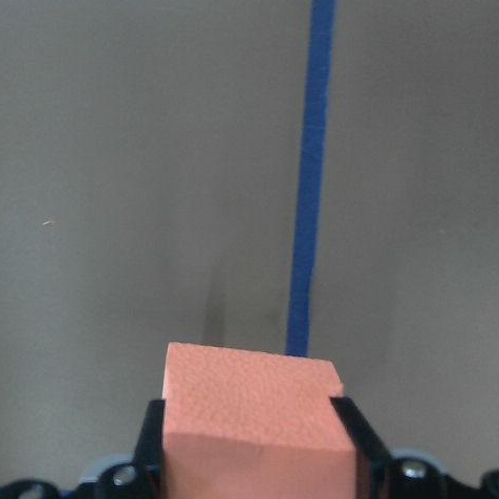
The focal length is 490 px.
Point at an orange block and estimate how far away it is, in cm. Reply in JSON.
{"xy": [255, 431], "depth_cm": 12.0}
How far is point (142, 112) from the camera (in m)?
0.206
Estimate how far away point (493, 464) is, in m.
0.222
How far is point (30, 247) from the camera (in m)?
0.212
